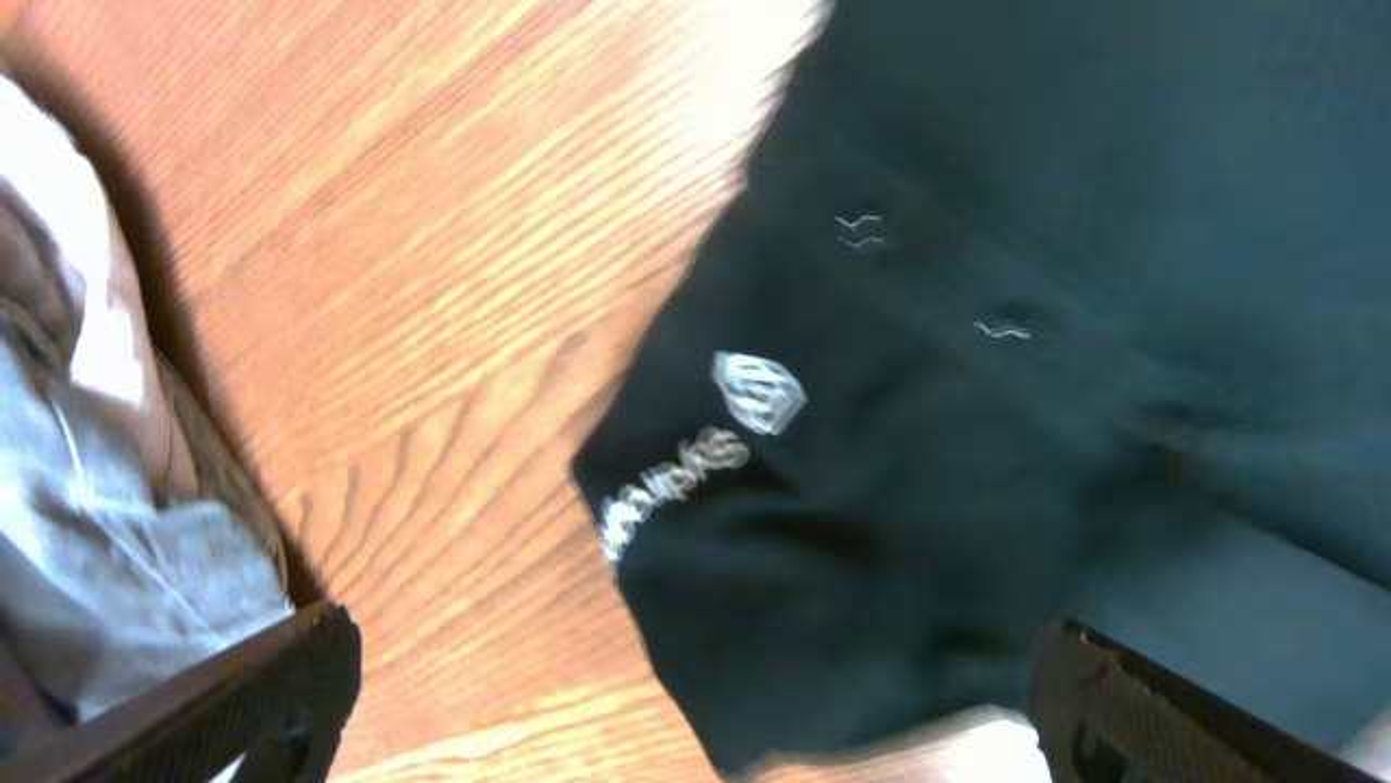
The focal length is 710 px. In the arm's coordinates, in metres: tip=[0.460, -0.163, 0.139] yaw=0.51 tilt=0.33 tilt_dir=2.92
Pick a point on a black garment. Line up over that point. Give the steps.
Black garment: pixel (1074, 325)
Spot straight below the gripper: (795, 411)
Error right in the picture: about 0.075 m
Error up in the picture: about 0.029 m
Picture right, in the arm's axes = (cos(yaw), sin(yaw)) = (cos(0.51), sin(0.51)) = (0.873, 0.488)
Picture up, in the arm's axes = (-sin(yaw), cos(yaw)) = (-0.488, 0.873)
Move = error right * picture right + error up * picture up = 0.075 * (0.873, 0.488) + 0.029 * (-0.488, 0.873) = (0.051, 0.062) m
Target = tip + move = (0.460, -0.163) + (0.051, 0.062) = (0.511, -0.101) m
Distance to move = sqrt(0.051^2 + 0.062^2) = 0.080 m
Lined up already (within 0.02 m)? 0.080 >= 0.02, so no
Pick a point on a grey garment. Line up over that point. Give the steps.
Grey garment: pixel (138, 583)
Spot straight below the gripper: (795, 411)
Error right in the picture: about -0.219 m
Error up in the picture: about -0.069 m
Picture right, in the arm's axes = (cos(yaw), sin(yaw)) = (cos(0.51), sin(0.51)) = (0.873, 0.488)
Picture up, in the arm's axes = (-sin(yaw), cos(yaw)) = (-0.488, 0.873)
Move = error right * picture right + error up * picture up = -0.219 * (0.873, 0.488) + (-0.069) * (-0.488, 0.873) = (-0.158, -0.167) m
Target = tip + move = (0.460, -0.163) + (-0.158, -0.167) = (0.302, -0.330) m
Distance to move = sqrt((-0.158)^2 + (-0.167)^2) = 0.230 m
Lined up already (within 0.02 m)? 0.230 >= 0.02, so no
